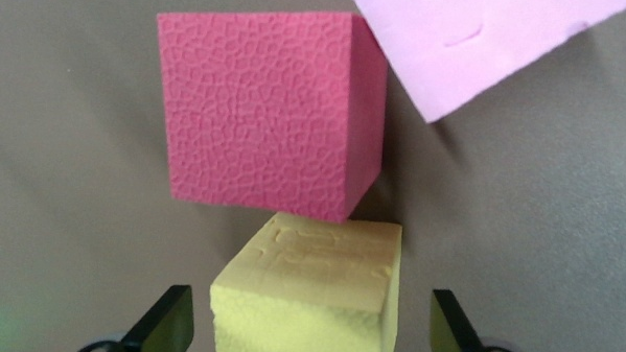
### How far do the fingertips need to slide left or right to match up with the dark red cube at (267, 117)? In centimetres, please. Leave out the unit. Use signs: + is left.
1.0

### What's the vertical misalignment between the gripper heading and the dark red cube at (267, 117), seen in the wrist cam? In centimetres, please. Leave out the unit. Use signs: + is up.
7.7

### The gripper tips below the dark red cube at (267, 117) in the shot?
yes

